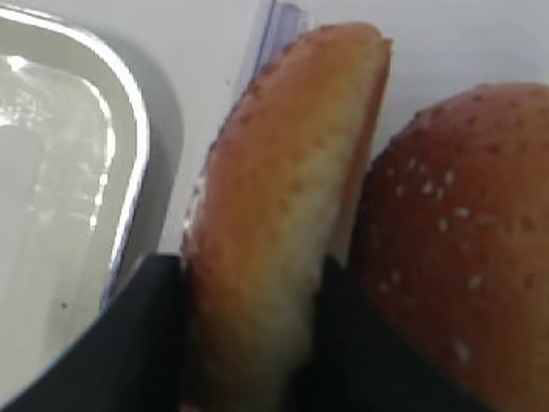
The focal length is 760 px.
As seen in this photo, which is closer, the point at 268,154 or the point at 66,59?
the point at 268,154

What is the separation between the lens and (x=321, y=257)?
0.106 m

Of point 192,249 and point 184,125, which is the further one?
point 184,125

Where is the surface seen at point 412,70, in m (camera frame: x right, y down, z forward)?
(0.038, -0.037, 0.206)

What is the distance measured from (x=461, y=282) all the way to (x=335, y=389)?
43 millimetres

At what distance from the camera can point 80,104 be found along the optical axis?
0.648 feet

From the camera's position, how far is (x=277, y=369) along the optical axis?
0.339 ft

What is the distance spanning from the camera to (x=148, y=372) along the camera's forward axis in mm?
88

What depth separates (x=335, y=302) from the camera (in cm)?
10.2

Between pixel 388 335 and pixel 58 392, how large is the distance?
0.128 feet

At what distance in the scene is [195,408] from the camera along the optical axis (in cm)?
11.2

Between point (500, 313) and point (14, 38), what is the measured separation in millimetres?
135

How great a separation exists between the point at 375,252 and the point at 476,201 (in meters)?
0.023

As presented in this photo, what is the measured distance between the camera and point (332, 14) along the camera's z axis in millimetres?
202

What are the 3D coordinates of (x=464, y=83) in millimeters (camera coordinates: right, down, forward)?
(52, -34, 208)

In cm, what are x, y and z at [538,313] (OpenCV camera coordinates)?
(3.9, 1.6, 11.8)

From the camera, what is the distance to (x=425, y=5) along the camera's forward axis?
0.205 m

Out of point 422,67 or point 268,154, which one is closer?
point 268,154

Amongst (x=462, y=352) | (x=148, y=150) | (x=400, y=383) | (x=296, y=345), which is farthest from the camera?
(x=148, y=150)

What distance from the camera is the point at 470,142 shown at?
13.6cm

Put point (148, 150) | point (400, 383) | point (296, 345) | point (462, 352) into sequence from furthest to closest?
point (148, 150) → point (462, 352) → point (296, 345) → point (400, 383)

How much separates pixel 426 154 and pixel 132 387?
0.081 meters

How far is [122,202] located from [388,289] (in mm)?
87
